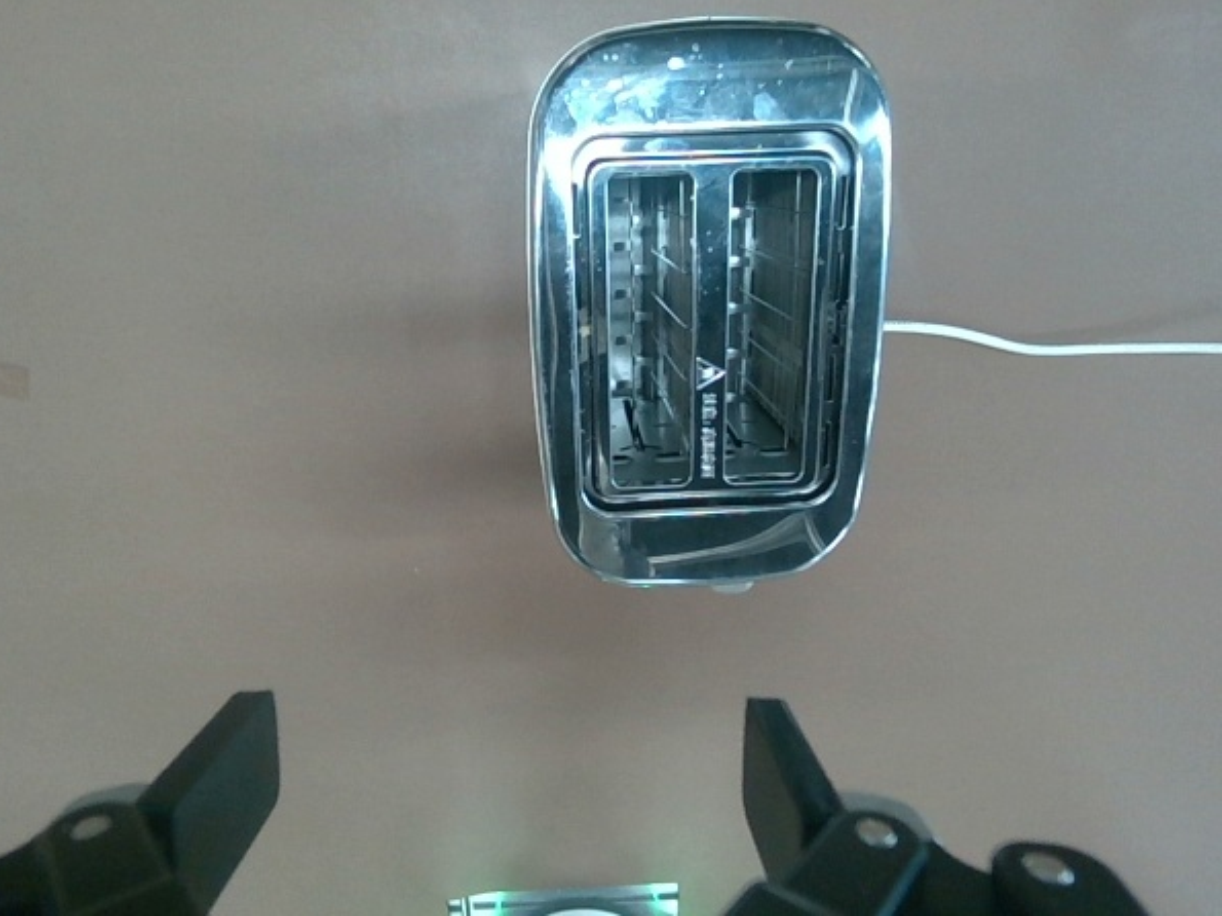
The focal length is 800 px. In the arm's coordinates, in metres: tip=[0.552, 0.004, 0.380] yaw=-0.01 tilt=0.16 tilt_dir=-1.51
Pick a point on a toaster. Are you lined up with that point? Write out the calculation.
Toaster: pixel (711, 415)
Spot straight below the gripper: (535, 433)
Gap right in the picture ≈ 0.080 m
Gap up in the picture ≈ 0.008 m
Picture right, in the arm's axes = (cos(yaw), sin(yaw)) = (cos(-0.01), sin(-0.01)) = (1.000, -0.010)
Picture up, in the arm's axes = (-sin(yaw), cos(yaw)) = (0.010, 1.000)
Move = gap right × picture right + gap up × picture up = 0.080 × (1.000, -0.010) + 0.008 × (0.010, 1.000) = (0.080, 0.007) m
Target = tip + move = (0.552, 0.004) + (0.080, 0.007) = (0.632, 0.011) m
Length of the move = √(0.080² + 0.007²) = 0.080 m
Lined up (within 0.02 m)? 0.080 ≥ 0.02, so no
